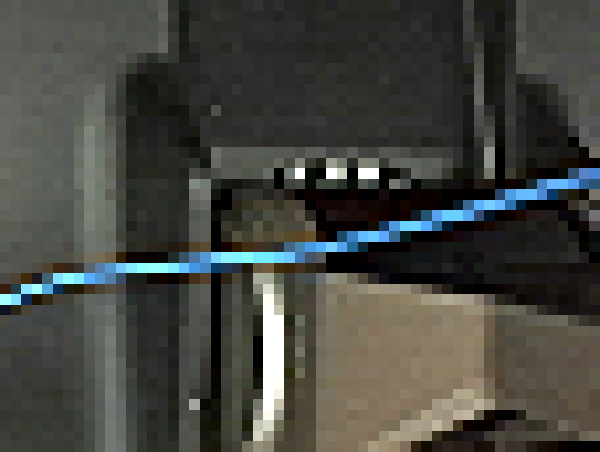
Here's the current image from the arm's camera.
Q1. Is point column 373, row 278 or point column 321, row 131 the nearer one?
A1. Point column 373, row 278.

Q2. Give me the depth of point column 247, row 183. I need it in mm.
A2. Around 389 mm.

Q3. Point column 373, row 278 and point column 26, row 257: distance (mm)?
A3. Around 156 mm.

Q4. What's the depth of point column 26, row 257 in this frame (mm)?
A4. Around 388 mm.

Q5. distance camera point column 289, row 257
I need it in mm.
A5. Around 342 mm.

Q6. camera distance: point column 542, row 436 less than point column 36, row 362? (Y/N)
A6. Y.

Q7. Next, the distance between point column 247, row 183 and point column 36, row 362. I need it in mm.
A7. Around 112 mm.

